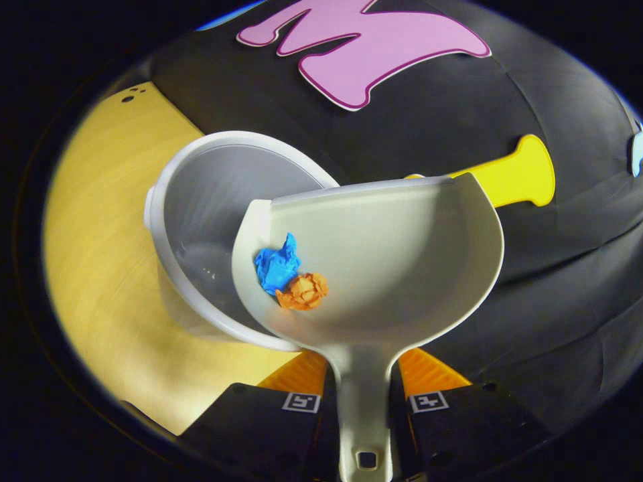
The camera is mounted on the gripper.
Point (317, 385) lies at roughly 3.2 in from the camera.
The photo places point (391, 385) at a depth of 2.9 in.
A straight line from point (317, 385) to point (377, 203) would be 6.0 in long.
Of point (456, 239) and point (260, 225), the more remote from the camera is point (260, 225).
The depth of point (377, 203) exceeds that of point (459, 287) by 1.8 in.
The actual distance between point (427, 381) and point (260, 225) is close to 7.3 in.
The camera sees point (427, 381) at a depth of 2.8 in.
